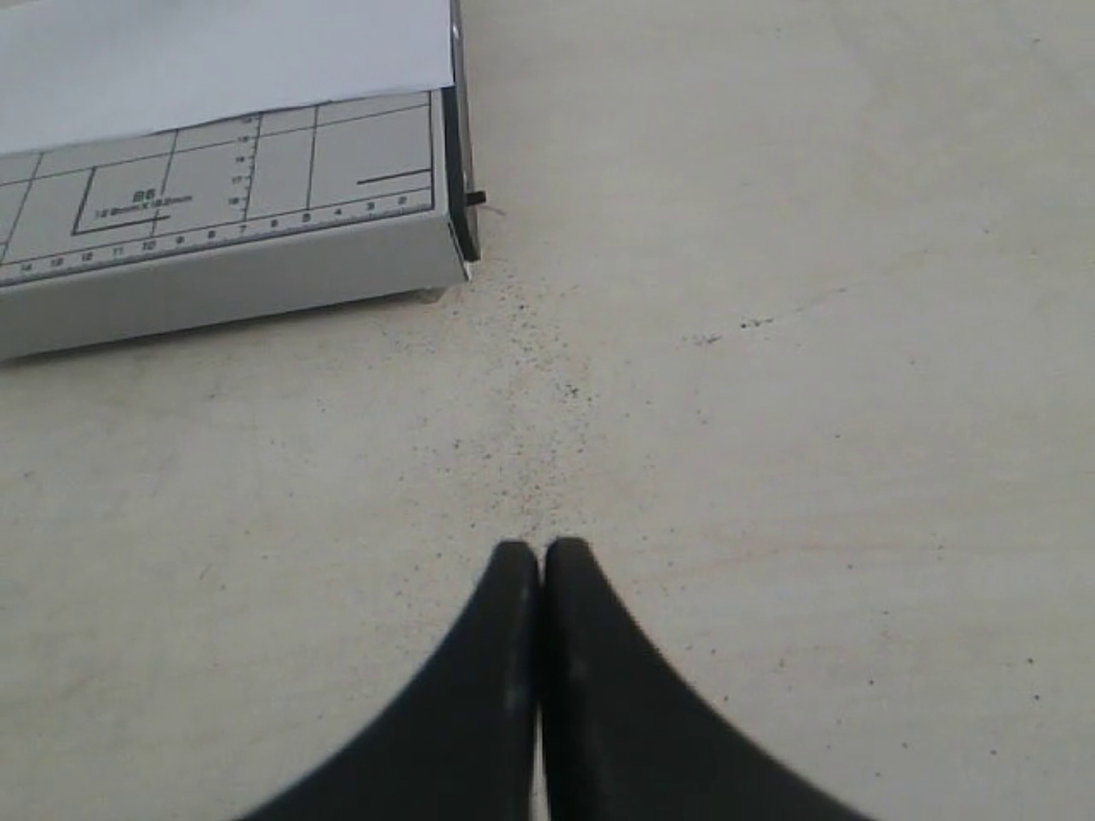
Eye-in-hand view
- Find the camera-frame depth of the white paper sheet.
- 32.4 cm
